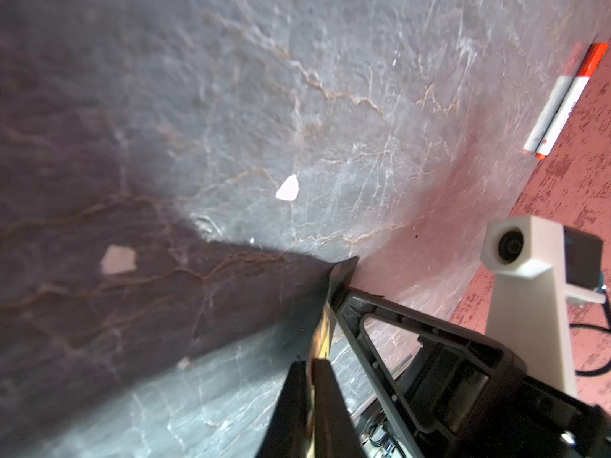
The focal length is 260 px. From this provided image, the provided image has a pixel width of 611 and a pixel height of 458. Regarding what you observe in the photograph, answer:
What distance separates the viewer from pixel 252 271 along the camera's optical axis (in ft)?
0.293

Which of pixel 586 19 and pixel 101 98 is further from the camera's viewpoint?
pixel 586 19

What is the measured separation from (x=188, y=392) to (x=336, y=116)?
10.4 cm

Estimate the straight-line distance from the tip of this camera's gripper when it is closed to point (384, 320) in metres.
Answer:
0.057

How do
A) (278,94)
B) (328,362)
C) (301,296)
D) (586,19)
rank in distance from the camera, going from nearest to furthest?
(278,94), (328,362), (301,296), (586,19)

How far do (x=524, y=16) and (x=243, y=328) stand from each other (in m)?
0.229

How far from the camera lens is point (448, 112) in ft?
0.454

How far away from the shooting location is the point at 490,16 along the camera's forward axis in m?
0.125

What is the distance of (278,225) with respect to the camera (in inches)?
3.47

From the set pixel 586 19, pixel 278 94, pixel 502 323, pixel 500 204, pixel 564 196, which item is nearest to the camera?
pixel 278 94

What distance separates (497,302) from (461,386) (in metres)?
0.063

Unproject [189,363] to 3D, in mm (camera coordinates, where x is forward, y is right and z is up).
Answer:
(88, -39, -42)

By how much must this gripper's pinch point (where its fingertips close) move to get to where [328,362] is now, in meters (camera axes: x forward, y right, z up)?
(-0.005, 0.006, 0.006)

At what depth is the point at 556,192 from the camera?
1.668 ft

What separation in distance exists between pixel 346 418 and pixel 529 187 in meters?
0.677

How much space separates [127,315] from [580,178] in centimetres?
72.4

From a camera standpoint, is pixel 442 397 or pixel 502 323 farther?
pixel 502 323

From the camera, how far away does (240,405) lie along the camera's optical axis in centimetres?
12.1

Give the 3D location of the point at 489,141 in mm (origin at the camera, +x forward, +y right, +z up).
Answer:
(214, 156, 70)

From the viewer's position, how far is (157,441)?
93 millimetres

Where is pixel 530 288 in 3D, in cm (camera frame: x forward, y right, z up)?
(14.1, 12.5, -3.1)

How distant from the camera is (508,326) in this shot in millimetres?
148

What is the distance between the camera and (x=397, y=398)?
0.403ft

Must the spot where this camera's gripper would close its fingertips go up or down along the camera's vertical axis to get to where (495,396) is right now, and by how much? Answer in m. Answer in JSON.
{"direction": "down", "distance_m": 0.022}

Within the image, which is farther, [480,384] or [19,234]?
[480,384]

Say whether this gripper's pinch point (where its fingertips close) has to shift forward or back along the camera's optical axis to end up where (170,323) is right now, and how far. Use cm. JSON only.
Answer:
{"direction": "back", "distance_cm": 2.0}

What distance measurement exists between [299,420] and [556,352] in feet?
0.438
